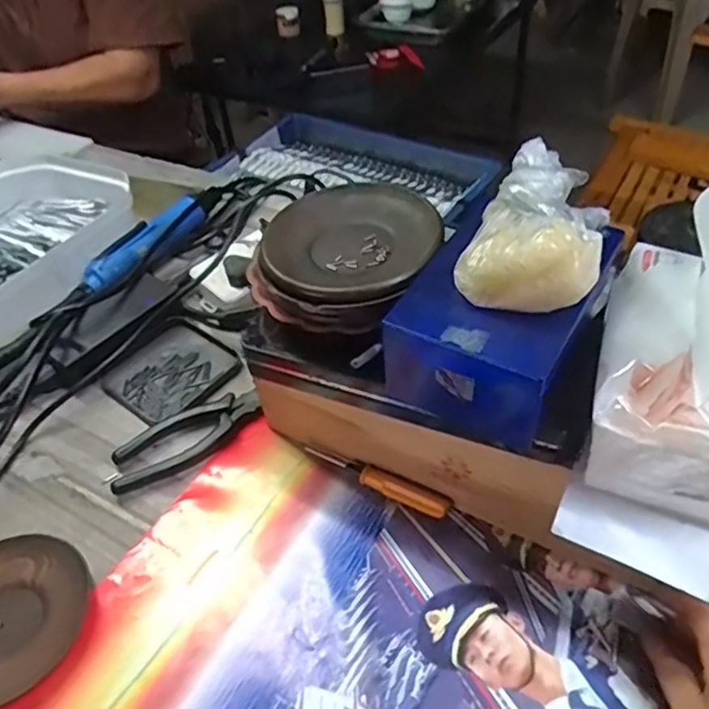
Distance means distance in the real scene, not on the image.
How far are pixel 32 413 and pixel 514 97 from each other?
1.856 m

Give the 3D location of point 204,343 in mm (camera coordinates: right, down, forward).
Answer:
(-148, -11, 615)

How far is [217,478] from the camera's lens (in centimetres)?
49.3

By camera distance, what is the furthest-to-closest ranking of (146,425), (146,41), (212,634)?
(146,41) > (146,425) > (212,634)

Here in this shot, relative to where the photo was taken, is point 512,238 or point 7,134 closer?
point 512,238

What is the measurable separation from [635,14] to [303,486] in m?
2.420

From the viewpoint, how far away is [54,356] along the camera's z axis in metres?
0.566

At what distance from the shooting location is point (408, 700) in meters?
0.374

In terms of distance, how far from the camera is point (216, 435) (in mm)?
520

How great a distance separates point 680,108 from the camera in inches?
91.22

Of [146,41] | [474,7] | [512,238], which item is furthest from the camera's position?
[474,7]

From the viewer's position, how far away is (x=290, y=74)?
1395 mm

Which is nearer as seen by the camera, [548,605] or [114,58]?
[548,605]

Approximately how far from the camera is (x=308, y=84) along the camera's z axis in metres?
1.411

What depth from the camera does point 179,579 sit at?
0.438 meters

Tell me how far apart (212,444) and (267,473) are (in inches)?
2.25

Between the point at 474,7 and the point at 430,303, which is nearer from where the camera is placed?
the point at 430,303

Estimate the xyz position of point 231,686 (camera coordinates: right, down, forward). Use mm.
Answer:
(-76, 205, 385)

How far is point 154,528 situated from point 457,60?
1554mm

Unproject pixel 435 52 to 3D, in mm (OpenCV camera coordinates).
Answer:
(207, -777, 1606)

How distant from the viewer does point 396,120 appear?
1.535m

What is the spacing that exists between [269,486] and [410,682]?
6.85 inches

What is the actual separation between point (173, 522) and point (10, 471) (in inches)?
6.26
